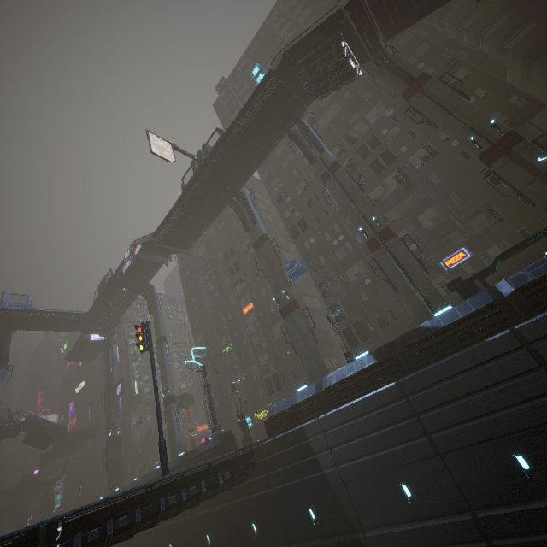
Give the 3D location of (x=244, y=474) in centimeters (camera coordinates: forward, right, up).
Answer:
(1980, -213, -1457)

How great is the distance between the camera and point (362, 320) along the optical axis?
27047 millimetres

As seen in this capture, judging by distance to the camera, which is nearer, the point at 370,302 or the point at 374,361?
the point at 374,361

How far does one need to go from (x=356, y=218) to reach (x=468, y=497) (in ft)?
61.5

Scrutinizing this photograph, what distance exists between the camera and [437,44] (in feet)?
88.0

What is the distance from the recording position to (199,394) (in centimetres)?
7262

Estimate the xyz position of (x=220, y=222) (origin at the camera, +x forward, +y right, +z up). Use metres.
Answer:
(47.56, -9.29, 8.84)

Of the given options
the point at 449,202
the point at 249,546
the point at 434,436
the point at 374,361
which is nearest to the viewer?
the point at 434,436

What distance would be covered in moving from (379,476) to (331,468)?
9.73ft

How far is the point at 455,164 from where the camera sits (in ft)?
83.8

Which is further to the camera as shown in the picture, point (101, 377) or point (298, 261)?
point (101, 377)

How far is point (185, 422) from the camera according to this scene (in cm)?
6869

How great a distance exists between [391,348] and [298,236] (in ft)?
68.6

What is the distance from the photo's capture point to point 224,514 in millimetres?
21766

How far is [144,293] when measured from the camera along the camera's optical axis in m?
47.0

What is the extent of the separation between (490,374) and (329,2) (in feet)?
166

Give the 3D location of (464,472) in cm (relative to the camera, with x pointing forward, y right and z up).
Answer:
(1274, 890, -926)

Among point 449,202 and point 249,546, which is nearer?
point 249,546

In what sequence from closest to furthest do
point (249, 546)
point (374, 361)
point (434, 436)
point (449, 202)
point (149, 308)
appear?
point (434, 436) < point (374, 361) < point (249, 546) < point (449, 202) < point (149, 308)

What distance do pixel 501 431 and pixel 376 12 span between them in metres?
28.8

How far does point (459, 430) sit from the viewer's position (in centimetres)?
1298

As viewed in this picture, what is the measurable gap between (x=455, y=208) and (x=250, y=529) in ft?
102

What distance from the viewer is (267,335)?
119 ft
